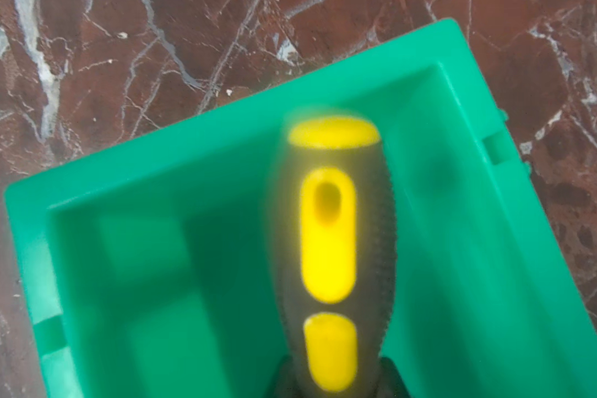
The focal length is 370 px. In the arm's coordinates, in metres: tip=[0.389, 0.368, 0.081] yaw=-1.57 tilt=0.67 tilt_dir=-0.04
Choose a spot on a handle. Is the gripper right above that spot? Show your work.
Handle: pixel (327, 240)
Spot straight below the gripper: (328, 372)
Error right in the image ~ -0.001 m
Error up in the image ~ 0.031 m
Image right, in the arm's axes = (cos(yaw), sin(yaw)) = (cos(-1.57), sin(-1.57)) = (0.001, -1.000)
Image up, in the arm's axes = (-sin(yaw), cos(yaw)) = (1.000, 0.001)
Move = error right * image right + error up * image up = -0.001 * (0.001, -1.000) + 0.031 * (1.000, 0.001) = (0.031, 0.001) m
Goal = tip + move = (0.389, 0.368) + (0.031, 0.001) = (0.420, 0.369) m
Distance to move = sqrt(0.031**2 + 0.001**2) = 0.031 m
Lined up (within 0.02 m)? 0.031 >= 0.02, so no
